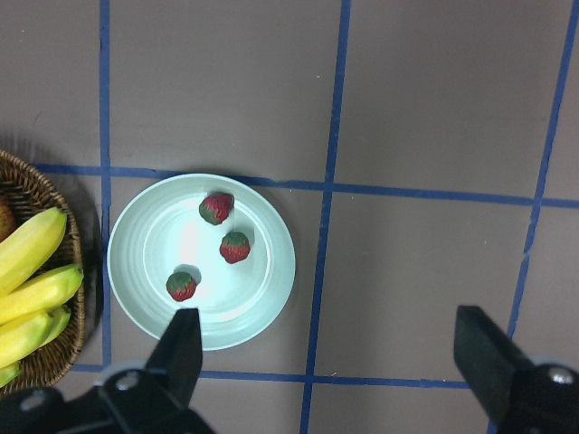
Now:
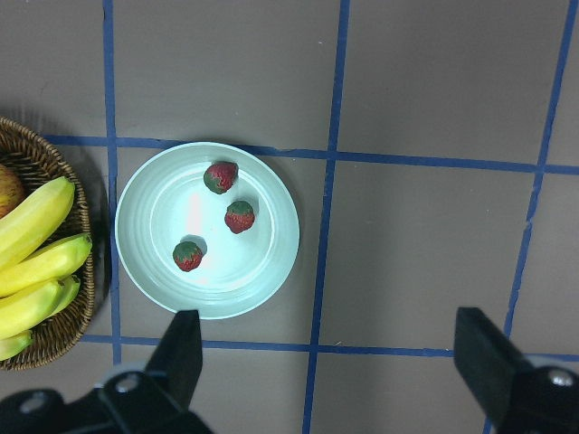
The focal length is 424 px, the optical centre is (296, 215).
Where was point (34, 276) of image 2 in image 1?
[24, 308]
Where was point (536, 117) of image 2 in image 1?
[534, 151]
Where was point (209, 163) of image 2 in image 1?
[204, 194]
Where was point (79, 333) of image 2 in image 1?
[68, 363]
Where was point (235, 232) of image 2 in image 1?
[230, 262]
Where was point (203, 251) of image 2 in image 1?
[197, 281]
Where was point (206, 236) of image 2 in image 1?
[200, 265]
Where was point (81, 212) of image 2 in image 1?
[73, 242]
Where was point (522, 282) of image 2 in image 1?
[519, 314]
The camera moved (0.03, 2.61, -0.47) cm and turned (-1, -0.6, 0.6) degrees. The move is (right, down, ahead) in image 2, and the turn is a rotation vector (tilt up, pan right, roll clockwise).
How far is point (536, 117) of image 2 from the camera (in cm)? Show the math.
Same point in image 1: (534, 151)
Lens distortion: small
Corrected for the turn = (534, 151) rotated by (1, 0.6, -0.6) degrees = (540, 140)
Parallax in y = 140 − 117 = 23 px
Pixels from centre = 140 − 215 = -75 px
Depth = (focal length × move down − pixels from centre × move ahead) ÷ parallax = (424 × 2.61 − (-75) × (-0.47)) ÷ 23 = (1106.64 − 35.25) ÷ 23 = 1071.39 ÷ 23 = 46.6 cm
